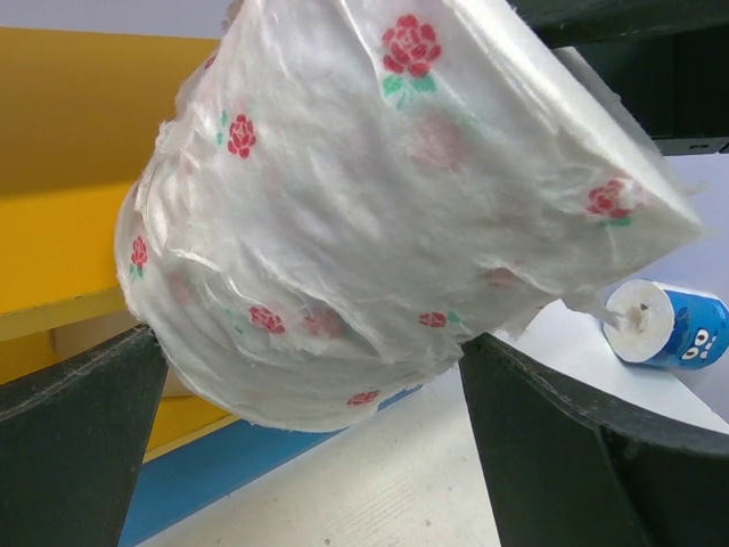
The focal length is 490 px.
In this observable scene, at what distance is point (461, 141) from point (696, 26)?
2.51 inches

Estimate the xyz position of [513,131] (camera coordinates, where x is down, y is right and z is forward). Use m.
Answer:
(-0.021, 0.022, 0.075)

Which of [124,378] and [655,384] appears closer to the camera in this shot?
[124,378]

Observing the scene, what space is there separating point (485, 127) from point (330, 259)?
3.6 cm

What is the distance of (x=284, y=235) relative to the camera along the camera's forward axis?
0.309ft

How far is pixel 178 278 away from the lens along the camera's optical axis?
0.358 ft

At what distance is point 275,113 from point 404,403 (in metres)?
0.461

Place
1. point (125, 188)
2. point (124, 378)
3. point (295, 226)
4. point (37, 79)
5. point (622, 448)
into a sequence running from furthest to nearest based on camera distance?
point (37, 79) > point (125, 188) > point (124, 378) > point (295, 226) > point (622, 448)

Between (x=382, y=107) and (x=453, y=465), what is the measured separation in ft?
1.511

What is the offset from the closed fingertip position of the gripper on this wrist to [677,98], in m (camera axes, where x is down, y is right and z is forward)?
(-0.073, 0.113, 0.012)

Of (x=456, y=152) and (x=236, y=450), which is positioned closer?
(x=456, y=152)

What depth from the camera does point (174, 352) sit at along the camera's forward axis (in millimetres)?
122

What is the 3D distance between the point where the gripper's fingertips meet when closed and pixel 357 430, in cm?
34.9

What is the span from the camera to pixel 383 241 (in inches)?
3.48

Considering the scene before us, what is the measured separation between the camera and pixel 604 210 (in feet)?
0.261

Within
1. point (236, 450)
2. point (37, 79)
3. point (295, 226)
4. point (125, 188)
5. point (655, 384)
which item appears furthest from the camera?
point (655, 384)

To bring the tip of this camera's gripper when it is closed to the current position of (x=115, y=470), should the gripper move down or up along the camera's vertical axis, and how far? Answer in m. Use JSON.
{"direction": "down", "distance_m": 0.027}

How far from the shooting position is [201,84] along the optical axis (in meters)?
0.104

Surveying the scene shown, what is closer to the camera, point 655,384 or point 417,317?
point 417,317

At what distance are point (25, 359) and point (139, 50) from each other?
19.0cm

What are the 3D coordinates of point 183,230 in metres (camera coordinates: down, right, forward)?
(-0.009, -0.040, 0.106)

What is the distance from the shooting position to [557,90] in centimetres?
7.4

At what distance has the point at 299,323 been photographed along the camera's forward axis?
0.101m

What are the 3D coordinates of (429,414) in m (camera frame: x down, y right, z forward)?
(0.146, 0.067, 0.516)

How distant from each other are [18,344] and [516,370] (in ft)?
0.890

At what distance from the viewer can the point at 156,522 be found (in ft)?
1.138

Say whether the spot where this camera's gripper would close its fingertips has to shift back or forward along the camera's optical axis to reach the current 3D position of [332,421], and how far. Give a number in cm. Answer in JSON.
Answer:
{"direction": "back", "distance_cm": 1.9}
